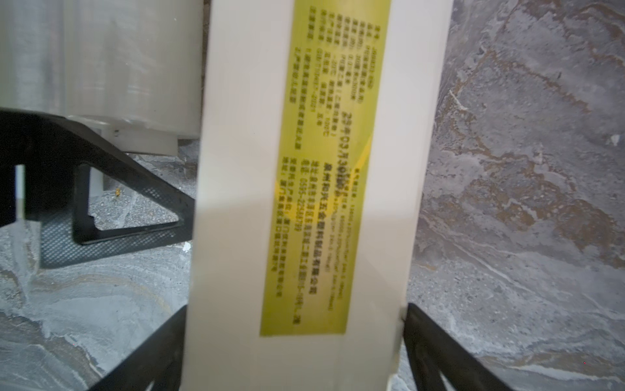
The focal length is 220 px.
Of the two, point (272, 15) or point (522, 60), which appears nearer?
point (272, 15)

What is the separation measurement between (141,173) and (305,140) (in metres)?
0.084

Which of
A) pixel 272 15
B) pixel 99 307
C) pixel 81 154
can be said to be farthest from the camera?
pixel 99 307

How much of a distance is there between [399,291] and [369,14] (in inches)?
3.82

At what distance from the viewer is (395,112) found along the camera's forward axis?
8.0 centimetres

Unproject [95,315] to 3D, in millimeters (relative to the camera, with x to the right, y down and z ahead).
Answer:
(-184, 103, 197)

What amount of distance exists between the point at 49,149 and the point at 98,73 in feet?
0.137

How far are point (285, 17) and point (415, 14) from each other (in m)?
0.046

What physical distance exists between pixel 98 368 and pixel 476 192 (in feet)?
1.141

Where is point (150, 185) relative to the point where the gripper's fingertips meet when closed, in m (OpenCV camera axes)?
(-0.074, -0.054, 0.012)

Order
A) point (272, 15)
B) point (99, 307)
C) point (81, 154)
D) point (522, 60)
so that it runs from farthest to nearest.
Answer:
1. point (99, 307)
2. point (522, 60)
3. point (81, 154)
4. point (272, 15)

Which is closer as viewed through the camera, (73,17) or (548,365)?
(73,17)

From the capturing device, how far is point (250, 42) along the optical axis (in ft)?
0.228

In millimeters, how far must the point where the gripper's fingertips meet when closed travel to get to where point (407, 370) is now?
136

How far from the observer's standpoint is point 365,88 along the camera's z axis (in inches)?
3.00

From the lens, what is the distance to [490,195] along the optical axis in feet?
0.506

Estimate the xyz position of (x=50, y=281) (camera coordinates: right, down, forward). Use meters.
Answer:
(-0.229, 0.076, 0.201)

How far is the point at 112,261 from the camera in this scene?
191 mm

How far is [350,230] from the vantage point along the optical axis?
0.279ft

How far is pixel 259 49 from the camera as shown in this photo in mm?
70

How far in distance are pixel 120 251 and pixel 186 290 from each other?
0.299 ft

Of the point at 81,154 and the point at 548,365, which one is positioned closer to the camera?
the point at 81,154

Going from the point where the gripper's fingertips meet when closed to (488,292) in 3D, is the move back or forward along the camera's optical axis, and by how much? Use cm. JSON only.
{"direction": "forward", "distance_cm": 6.4}

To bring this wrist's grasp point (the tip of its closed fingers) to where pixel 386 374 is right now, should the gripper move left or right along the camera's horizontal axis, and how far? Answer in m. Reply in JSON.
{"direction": "right", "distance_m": 0.035}

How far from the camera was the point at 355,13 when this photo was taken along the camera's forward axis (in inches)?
2.85

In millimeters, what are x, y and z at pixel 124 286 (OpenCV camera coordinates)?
(-154, 76, 191)

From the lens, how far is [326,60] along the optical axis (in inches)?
2.87
